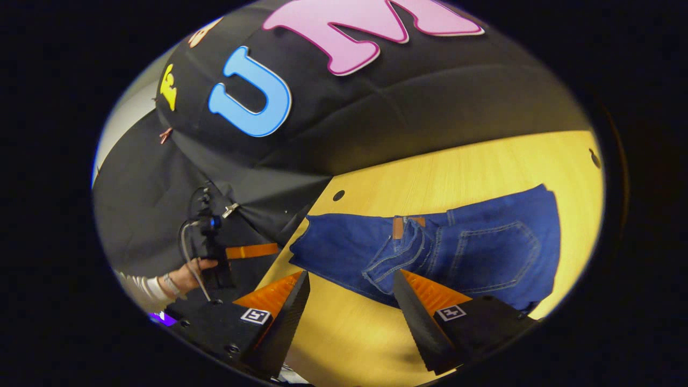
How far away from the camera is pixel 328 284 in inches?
13.93

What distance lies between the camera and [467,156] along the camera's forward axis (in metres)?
0.319

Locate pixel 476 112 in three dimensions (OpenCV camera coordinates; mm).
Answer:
(275, -204, 237)

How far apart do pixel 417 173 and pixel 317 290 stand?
0.414 m

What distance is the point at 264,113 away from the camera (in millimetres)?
416

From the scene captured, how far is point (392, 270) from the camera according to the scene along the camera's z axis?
0.205 m

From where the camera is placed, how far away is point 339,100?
1.111ft

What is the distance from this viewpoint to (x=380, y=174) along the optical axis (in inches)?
20.54

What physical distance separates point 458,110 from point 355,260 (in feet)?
1.412

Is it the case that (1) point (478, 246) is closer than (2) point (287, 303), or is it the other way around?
(2) point (287, 303)

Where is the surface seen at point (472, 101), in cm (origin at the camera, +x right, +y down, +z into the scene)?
(25.7, -21.9, 22.1)

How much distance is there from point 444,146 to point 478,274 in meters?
0.353

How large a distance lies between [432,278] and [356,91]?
0.409 metres

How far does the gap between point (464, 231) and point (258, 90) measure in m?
0.589

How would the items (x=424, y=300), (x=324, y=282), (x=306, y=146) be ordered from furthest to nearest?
(x=306, y=146) → (x=324, y=282) → (x=424, y=300)

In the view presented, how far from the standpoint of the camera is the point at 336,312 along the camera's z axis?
0.911 ft

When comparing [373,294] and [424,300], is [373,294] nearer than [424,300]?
No

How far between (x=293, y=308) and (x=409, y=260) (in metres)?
0.167

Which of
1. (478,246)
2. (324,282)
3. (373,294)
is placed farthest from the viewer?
(324,282)

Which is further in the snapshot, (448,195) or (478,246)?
(448,195)

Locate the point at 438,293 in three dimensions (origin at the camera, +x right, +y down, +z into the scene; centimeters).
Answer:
(6.3, 7.2, 8.6)

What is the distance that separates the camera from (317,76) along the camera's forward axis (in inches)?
11.25

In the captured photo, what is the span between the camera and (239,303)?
0.075 metres
